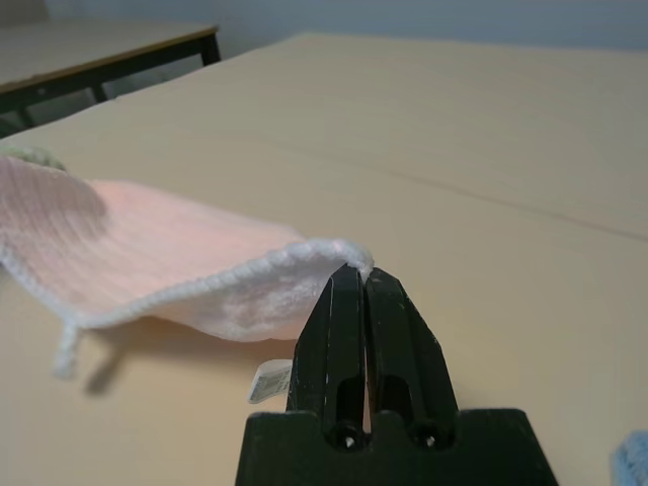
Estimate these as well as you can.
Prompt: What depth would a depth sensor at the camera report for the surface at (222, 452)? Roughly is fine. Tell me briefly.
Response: Approximately 21 cm.

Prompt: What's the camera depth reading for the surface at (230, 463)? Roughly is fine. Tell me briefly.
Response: Looks like 20 cm.

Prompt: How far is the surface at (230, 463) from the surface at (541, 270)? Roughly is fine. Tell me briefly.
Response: Somewhere around 26 cm.

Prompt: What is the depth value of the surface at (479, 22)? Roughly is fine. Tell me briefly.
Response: Around 88 cm.

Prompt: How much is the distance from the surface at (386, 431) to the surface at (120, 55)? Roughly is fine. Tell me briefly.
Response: It comes to 117 cm.

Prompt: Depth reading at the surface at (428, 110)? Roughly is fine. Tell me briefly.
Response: 59 cm or so.

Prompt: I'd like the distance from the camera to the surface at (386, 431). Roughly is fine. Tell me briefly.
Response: Roughly 6 cm from the viewpoint.

